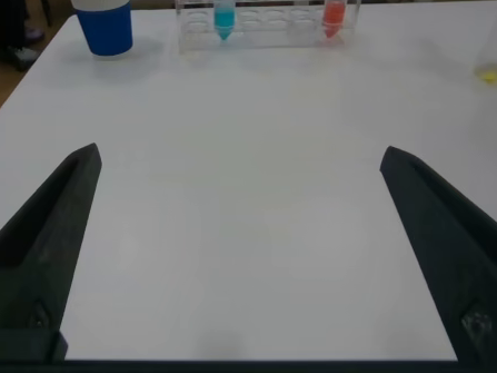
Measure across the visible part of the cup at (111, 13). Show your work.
True span ≈ 6.4 cm
Opposite edges: (78, 15), (130, 13)
Span in the image = √((130 - 78)² + (15 - 13)²) = 52 px
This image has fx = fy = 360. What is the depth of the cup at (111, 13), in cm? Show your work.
Depth = focal length · true span / span in the image = 360 · 6.4 / 52 = 44.3 cm
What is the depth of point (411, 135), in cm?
35.3
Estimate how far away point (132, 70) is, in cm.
46.1
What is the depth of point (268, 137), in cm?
35.6
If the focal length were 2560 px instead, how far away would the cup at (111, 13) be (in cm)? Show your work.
Depth = focal length · true span / span in the image = 2560 · 6.4 / 52 = 315.1 cm
